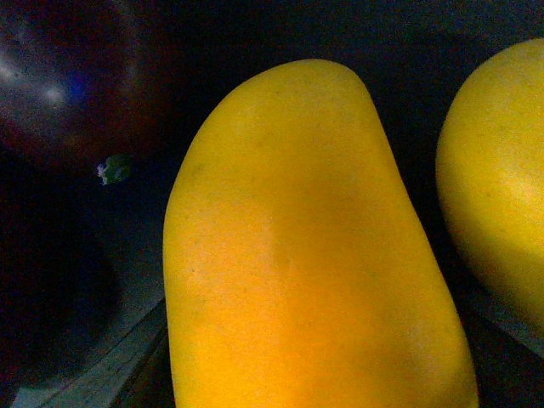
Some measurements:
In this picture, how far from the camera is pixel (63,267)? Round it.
roughly 11 centimetres
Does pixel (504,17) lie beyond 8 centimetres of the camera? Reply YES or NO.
YES
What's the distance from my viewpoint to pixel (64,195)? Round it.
roughly 12 centimetres
